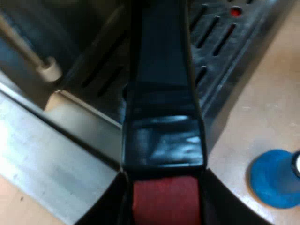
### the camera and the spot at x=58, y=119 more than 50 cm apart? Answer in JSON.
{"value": false}

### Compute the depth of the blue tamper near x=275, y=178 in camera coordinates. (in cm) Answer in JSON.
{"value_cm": 22.8}

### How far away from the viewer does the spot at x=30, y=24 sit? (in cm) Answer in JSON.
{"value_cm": 18.6}

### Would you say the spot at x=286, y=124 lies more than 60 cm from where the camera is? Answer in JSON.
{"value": false}

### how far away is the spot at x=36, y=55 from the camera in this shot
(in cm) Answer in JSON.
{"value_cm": 19.5}

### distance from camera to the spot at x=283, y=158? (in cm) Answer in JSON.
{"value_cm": 22.4}

